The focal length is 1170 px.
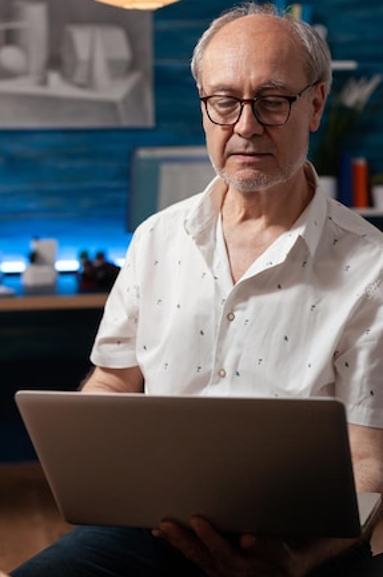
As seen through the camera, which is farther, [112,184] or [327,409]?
[112,184]

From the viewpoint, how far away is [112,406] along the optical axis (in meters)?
1.42

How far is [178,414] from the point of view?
1.38 meters

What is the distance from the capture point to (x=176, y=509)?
1503 mm

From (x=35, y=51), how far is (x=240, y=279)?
2.98 meters

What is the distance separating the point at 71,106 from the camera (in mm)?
4742

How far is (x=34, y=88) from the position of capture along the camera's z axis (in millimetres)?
4698

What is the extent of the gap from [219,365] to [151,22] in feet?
10.2

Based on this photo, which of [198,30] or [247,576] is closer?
[247,576]

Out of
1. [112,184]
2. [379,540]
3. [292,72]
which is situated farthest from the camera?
[112,184]

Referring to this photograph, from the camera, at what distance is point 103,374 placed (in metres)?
2.12

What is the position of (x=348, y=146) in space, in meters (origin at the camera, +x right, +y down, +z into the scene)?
(0.65, -0.59, 4.88)

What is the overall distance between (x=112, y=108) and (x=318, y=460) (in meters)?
3.56

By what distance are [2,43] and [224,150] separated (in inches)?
114

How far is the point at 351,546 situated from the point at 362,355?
310 mm

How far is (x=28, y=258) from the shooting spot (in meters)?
4.60

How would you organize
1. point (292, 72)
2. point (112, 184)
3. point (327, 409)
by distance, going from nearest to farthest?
point (327, 409) → point (292, 72) → point (112, 184)

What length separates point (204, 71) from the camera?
201cm

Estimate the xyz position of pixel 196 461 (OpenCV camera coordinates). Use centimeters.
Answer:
(1, 21, 142)

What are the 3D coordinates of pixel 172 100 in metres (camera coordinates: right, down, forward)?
(-0.08, -0.77, 4.82)

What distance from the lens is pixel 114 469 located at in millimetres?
1489

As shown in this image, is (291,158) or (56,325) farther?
(56,325)

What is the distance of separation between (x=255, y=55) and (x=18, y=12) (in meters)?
2.91
